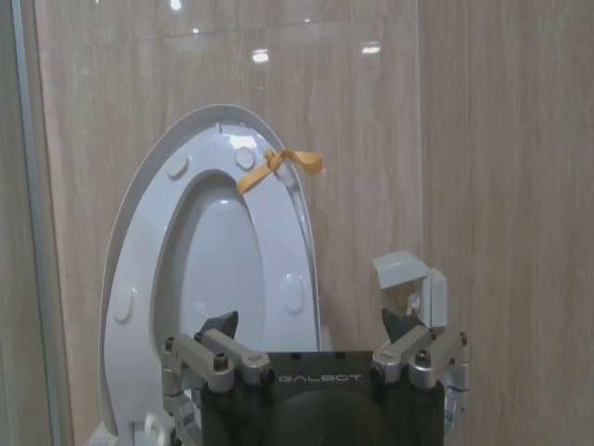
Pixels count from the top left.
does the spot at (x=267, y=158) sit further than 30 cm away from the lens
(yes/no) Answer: yes
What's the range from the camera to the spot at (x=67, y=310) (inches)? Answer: 35.2 in
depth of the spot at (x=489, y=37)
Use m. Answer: 0.505 m
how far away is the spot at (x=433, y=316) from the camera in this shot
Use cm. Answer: 70.6 cm
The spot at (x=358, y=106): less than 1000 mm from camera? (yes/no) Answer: yes
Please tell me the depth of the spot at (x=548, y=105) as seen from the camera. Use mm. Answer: 386 mm
